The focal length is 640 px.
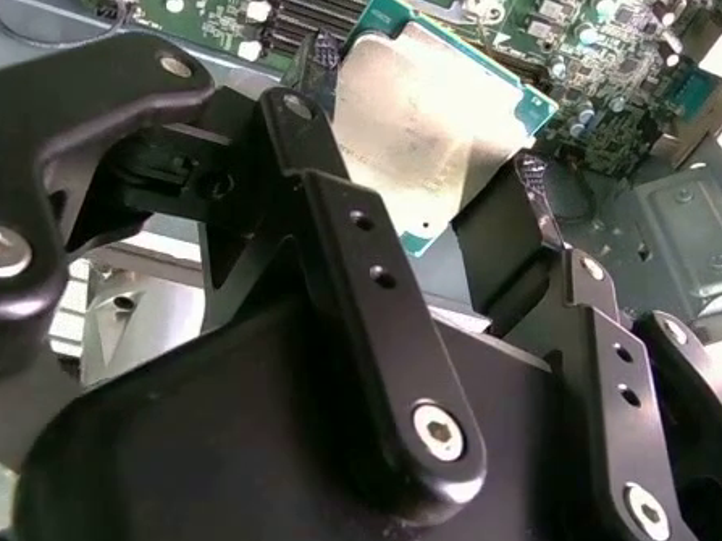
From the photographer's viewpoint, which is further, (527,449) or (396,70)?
(396,70)

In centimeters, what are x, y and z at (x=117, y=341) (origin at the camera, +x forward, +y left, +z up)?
(42.6, 16.2, -4.7)

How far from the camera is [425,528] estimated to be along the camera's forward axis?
0.07m

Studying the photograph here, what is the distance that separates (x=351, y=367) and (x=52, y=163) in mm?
44

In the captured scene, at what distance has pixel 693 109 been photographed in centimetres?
32.1

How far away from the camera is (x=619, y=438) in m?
0.08

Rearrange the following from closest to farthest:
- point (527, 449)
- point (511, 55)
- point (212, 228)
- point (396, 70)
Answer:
point (527, 449)
point (212, 228)
point (396, 70)
point (511, 55)

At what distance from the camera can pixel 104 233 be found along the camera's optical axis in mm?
102

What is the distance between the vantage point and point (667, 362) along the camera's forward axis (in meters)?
0.12

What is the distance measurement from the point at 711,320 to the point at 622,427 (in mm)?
189

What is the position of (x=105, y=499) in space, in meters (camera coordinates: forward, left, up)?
(0.054, 0.022, -0.020)

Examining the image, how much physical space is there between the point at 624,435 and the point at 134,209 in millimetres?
81

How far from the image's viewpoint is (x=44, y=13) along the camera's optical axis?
0.30 meters

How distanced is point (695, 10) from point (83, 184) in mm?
306

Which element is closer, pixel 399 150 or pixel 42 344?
pixel 42 344

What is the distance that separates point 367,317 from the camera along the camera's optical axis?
76 millimetres

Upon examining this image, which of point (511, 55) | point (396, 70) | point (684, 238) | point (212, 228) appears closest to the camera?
point (212, 228)

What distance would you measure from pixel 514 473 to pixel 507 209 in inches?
3.15

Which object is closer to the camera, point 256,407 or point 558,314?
point 256,407

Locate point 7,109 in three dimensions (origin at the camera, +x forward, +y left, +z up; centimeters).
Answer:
(7.8, 4.4, 2.0)

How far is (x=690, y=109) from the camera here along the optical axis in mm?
323

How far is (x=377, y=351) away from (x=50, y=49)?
0.896ft

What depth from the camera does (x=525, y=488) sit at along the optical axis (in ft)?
0.26
